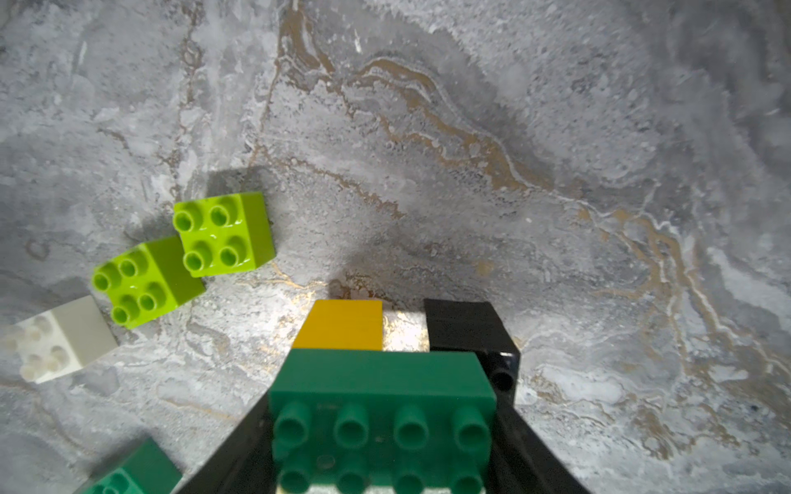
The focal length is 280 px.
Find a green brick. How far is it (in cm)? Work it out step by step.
Position in the image: (221, 225)
Edges: (217, 197), (229, 273)
Apparent span = √((229 − 217)² + (273 − 197)²) = 77 px
Real span ≈ 3.0 cm
Depth = focal length × real span ÷ apparent span = 280 × 3.0 ÷ 77 = 10.9 cm
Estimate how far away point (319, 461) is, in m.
0.068
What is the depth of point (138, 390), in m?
0.157
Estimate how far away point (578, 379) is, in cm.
13.2
